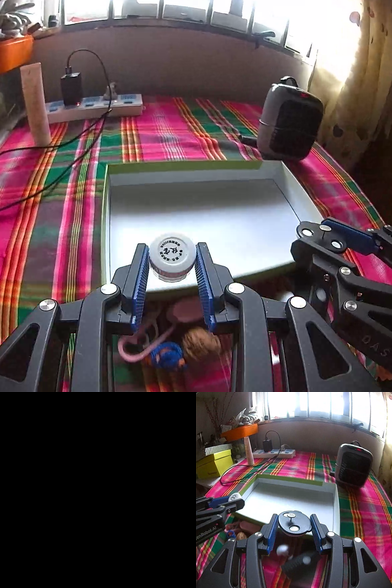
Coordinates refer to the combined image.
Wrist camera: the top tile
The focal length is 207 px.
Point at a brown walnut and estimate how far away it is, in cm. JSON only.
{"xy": [201, 341], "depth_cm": 11.6}
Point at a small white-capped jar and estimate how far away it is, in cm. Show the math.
Location: (172, 259)
Endpoints: (149, 260), (196, 255)
Size in the image = sqrt((196 - 149)^2 + (260 - 255)^2) = 47 px
True size: about 2.6 cm
Distance = focal length * true size / size in the image = 207 * 2.6 / 47 = 11.5 cm
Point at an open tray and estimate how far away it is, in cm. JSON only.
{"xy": [205, 213], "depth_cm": 23.0}
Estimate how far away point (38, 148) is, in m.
0.294
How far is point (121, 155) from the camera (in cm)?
29.2
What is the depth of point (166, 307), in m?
0.144
